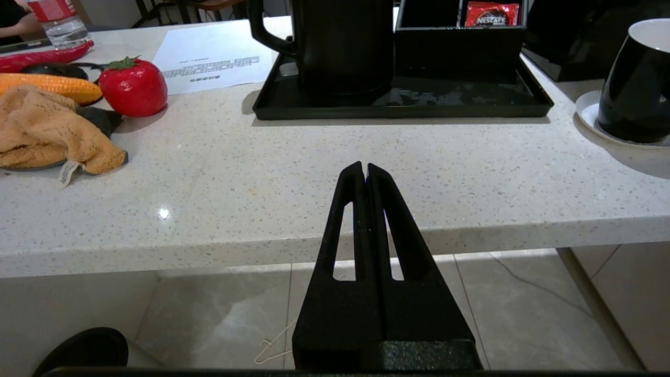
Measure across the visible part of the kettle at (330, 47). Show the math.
True size ≈ 16.1 cm
Endpoints: (269, 47), (392, 47)
Apparent size = 392 − 269 = 123 px
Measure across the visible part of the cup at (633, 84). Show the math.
True size ≈ 11.5 cm
Endpoints: (633, 24), (633, 141)
Apparent size = 141 − 24 = 117 px
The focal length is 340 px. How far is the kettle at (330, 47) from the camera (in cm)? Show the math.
Depth = focal length × true size / apparent size = 340 × 16.1 / 123 = 44.5 cm
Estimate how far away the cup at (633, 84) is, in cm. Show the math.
Depth = focal length × true size / apparent size = 340 × 11.5 / 117 = 33.4 cm
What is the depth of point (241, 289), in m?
1.199
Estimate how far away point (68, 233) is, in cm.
31.8
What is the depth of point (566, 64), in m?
0.434
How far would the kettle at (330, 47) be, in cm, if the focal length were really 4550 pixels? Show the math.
Depth = focal length × true size / apparent size = 4550 × 16.1 / 123 = 595.6 cm
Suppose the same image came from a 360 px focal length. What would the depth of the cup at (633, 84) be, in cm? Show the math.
Depth = focal length × true size / apparent size = 360 × 11.5 / 117 = 35.4 cm
